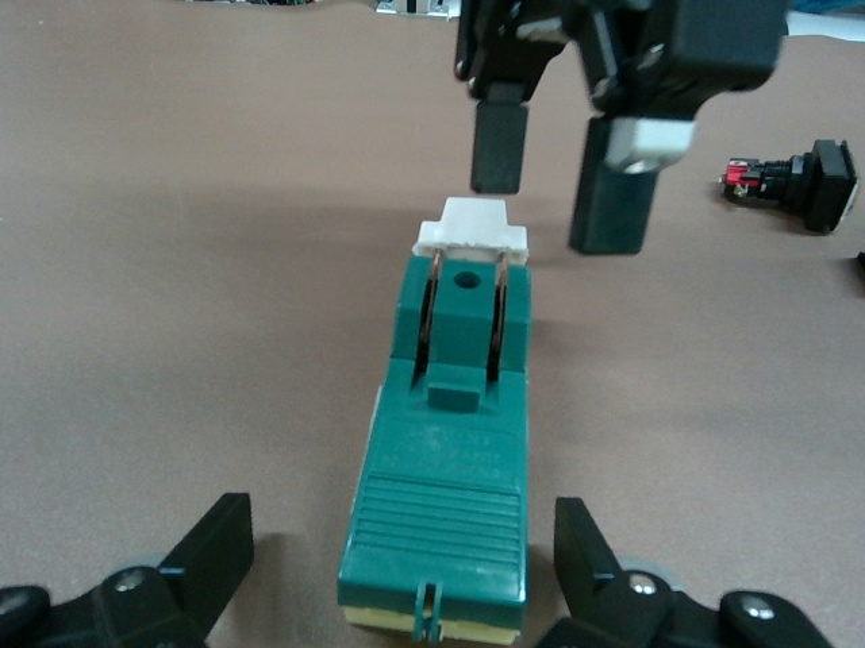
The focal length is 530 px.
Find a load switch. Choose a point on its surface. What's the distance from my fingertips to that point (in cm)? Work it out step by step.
Where the fingertips would meet: at (403, 527), depth ≈ 16.4 cm
Load switch: at (454, 444), depth ≈ 14.2 cm
Ahead = object depth − fingertip depth = 14.2 − 16.4 = -2.2 cm
Right of the fingertips ≈ 1.5 cm
Down from the fingertips ≈ -3.1 cm
Straight-line distance = √(ahead² + right² + down²) = √((-2.2)² + 1.5² + (-3.1)²) = 4.1 cm
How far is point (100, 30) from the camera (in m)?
0.502
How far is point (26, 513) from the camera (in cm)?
15.3
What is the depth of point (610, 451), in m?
0.179
